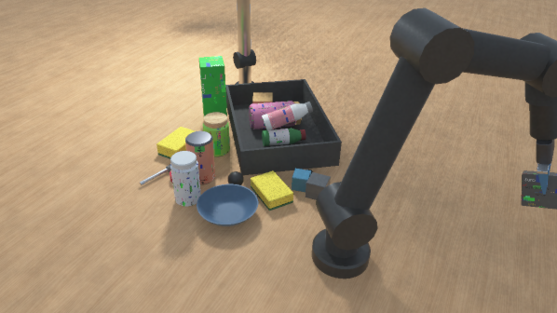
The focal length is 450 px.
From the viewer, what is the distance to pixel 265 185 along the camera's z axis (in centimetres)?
108.3

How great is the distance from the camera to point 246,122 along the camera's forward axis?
137.6cm

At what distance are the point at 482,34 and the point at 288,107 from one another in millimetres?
594

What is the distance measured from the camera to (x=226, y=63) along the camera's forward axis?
1.746 m

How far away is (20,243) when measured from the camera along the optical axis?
3.122 feet

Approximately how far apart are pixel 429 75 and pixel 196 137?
0.586 m

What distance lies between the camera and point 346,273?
88.4 cm

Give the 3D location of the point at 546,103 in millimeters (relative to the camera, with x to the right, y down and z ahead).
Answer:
(497, -98, 855)

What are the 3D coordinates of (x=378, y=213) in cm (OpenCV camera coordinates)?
(23.0, 13.1, 105.6)

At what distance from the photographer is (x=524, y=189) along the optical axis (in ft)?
3.251

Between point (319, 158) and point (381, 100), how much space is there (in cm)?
44.3

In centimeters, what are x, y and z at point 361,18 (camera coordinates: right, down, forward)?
(41.0, -68.3, 222.9)

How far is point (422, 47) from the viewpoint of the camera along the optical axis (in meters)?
0.656

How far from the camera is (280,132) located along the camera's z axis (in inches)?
49.32

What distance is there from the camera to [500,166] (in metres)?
1.221

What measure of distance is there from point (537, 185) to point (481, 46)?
419 mm
